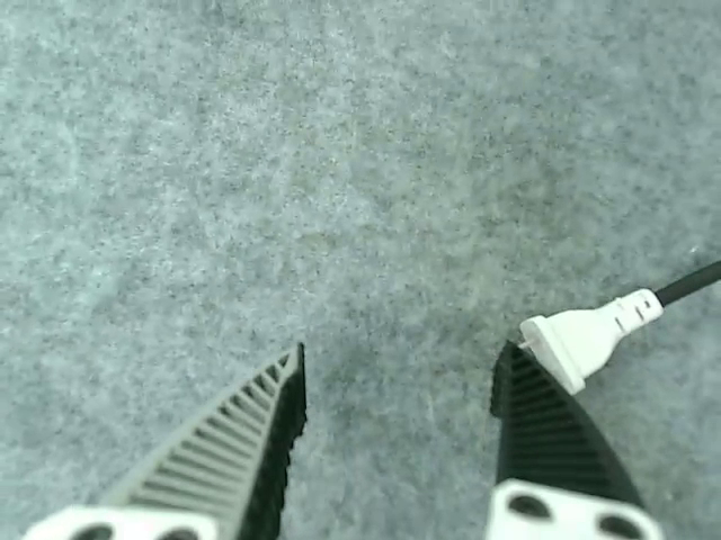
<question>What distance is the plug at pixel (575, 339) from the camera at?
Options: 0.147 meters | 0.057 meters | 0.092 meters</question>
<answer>0.147 meters</answer>
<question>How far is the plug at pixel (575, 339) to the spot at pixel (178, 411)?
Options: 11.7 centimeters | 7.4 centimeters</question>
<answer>11.7 centimeters</answer>
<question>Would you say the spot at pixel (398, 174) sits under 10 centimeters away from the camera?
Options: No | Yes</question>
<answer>No</answer>
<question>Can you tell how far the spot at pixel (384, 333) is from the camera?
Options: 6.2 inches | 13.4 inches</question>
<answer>6.2 inches</answer>
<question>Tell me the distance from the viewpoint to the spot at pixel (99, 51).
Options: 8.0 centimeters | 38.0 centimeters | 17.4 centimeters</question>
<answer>17.4 centimeters</answer>
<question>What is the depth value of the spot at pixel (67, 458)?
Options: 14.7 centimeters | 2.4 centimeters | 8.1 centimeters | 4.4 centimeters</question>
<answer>14.7 centimeters</answer>
